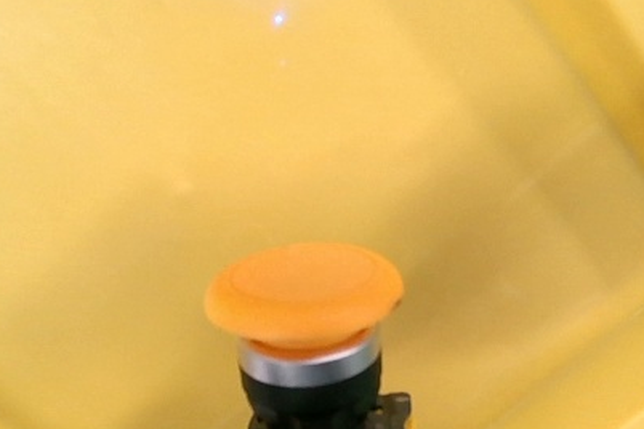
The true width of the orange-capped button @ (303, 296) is 3.9 cm.
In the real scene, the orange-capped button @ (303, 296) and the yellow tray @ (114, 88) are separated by 9.5 cm, point to point.
